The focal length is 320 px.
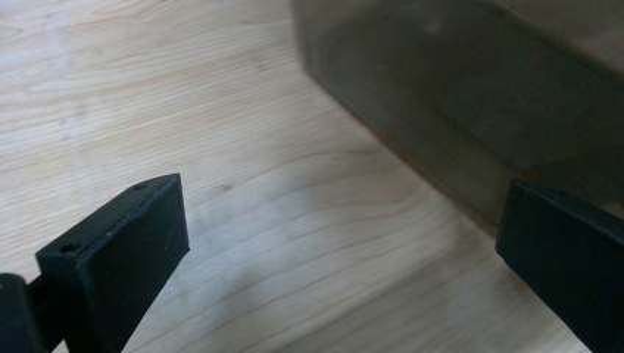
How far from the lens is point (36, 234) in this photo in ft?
0.415

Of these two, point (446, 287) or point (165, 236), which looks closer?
point (165, 236)

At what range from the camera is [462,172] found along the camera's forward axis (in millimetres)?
134

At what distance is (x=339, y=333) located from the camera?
0.111 metres

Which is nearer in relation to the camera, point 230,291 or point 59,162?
point 230,291

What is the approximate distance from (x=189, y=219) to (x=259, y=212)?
0.029 meters

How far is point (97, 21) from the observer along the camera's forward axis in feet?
0.614

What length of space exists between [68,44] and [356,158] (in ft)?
0.569

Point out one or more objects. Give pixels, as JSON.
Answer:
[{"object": "translucent box wall", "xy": [473, 103]}]

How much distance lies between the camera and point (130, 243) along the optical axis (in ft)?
0.212

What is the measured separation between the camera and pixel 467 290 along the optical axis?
117 millimetres

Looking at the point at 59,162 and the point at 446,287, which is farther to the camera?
the point at 59,162

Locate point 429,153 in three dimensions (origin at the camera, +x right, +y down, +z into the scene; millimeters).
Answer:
(51, -10, 140)

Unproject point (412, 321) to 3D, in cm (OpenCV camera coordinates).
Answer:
(3.6, 5.1, 11.3)

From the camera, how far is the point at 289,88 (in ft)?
0.530

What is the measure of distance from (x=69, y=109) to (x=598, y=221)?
0.666 feet

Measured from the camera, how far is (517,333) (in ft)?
0.364
